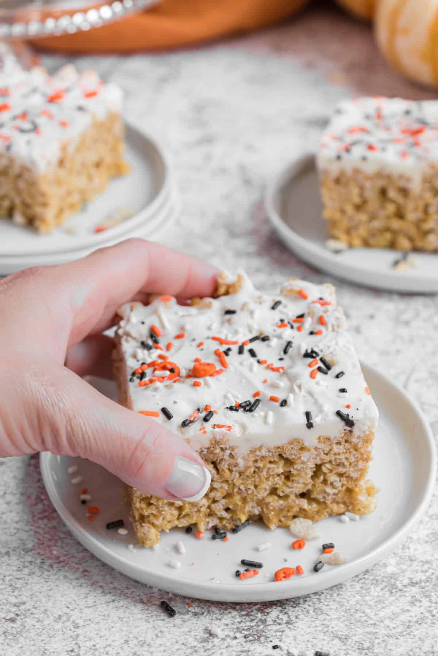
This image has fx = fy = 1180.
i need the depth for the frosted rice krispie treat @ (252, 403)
That's 337 millimetres.
